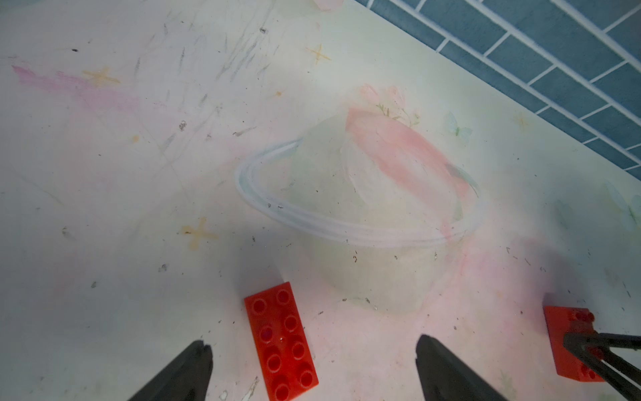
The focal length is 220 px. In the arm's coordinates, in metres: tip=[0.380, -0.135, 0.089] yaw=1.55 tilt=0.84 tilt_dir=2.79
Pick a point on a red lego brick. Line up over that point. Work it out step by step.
Red lego brick: at (280, 341)
Going straight down, the gripper lands at: (284, 325)
Gap right in the image ≈ -0.002 m
Gap up in the image ≈ -0.008 m
Image right, in the arm's axes = (cos(yaw), sin(yaw)) = (cos(1.55), sin(1.55)) = (0.021, 1.000)
Image up, in the arm's axes = (-sin(yaw), cos(yaw)) = (-1.000, 0.021)
Move = gap right × image right + gap up × image up = -0.002 × (0.021, 1.000) + (-0.008) × (-1.000, 0.021) = (0.008, -0.002) m
Goal = tip + move = (0.380, -0.135) + (0.008, -0.002) = (0.388, -0.137) m
Length of the move = √(0.008² + (-0.002)²) = 0.008 m
Lined up to begin with (within 0.02 m)? 0.008 < 0.02, so yes
